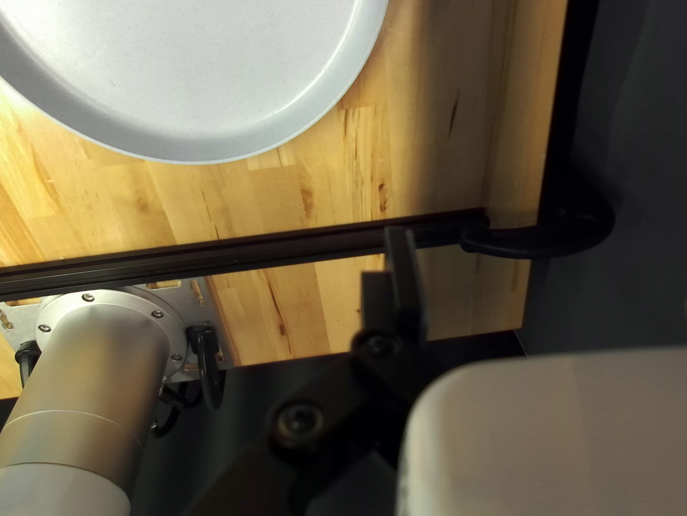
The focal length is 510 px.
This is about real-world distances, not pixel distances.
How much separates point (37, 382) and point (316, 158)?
0.257 m

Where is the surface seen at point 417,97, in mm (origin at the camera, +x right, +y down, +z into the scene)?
(52, -111, 350)

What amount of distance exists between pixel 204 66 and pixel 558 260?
40.3 centimetres

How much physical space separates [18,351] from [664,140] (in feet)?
1.830

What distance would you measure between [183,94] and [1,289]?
226 millimetres

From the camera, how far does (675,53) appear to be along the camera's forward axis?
0.348 metres

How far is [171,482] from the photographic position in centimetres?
59.4

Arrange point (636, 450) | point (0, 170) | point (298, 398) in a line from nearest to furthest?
point (636, 450) → point (298, 398) → point (0, 170)

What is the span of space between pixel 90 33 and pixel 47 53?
3.1cm

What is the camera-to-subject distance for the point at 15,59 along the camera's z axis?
1.001ft

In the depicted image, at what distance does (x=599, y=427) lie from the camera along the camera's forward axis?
67 millimetres

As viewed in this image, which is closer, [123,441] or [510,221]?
[123,441]

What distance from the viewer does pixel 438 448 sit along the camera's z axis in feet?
0.222

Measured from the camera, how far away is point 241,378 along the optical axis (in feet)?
2.326

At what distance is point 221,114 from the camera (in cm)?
34.7

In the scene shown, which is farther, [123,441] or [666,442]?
[123,441]

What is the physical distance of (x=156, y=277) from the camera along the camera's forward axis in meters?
0.411

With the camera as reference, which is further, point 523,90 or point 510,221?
point 510,221

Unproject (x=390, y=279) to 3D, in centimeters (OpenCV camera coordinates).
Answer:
(1.1, 0.5, 11.9)

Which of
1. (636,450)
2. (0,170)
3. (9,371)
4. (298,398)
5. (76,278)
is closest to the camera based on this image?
(636,450)

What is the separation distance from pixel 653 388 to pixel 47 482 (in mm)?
341

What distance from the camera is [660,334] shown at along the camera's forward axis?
409 mm

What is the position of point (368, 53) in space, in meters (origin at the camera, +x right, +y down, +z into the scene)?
(0.015, -0.127, 0.315)
